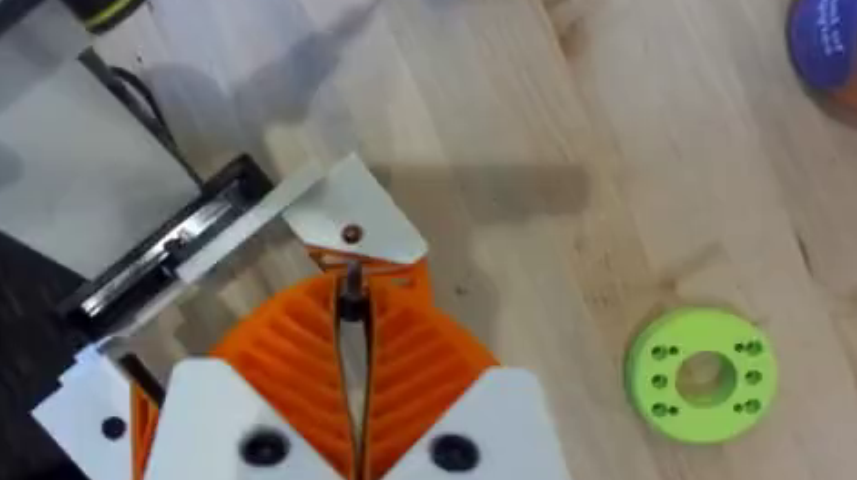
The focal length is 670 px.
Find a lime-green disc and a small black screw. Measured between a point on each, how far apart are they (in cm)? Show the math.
Lime-green disc: pixel (699, 410), depth ≈ 42.4 cm
Small black screw: pixel (452, 448), depth ≈ 14.1 cm
Gap in the image plane ≈ 21.1 cm
Depth gap = 42.4 - 14.1 = 28.3 cm
Distance = √(gap in the image plane² + depth gap²) = √(21.1² + 28.3²) = 35.3 cm
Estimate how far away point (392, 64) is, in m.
0.43
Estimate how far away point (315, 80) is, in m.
0.43
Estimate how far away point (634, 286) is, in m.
0.43
